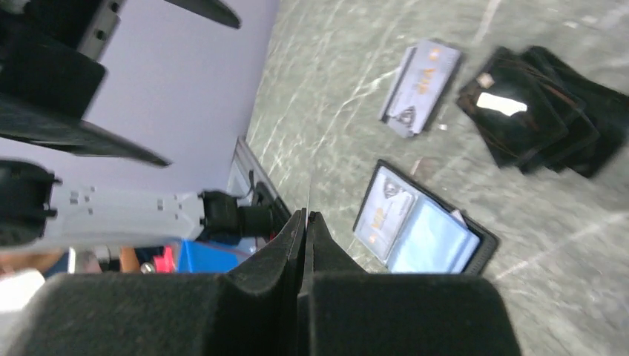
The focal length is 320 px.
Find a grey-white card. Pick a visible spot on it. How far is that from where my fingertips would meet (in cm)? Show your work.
Where the fingertips would meet: pixel (307, 217), depth ≈ 14.9 cm
Grey-white card: pixel (419, 85), depth ≈ 33.1 cm
Forward = object depth - fingertip depth = 33.1 - 14.9 = 18.2 cm
Right of the fingertips ≈ 10.8 cm
Down from the fingertips ≈ -11.2 cm
Distance = √(forward² + right² + down²) = √(18.2² + 10.8² + (-11.2)²) = 23.9 cm
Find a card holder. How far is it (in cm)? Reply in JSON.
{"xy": [424, 232], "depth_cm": 31.6}
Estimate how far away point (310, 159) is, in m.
0.529
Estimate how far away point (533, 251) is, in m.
0.243
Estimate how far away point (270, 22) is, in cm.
71.4
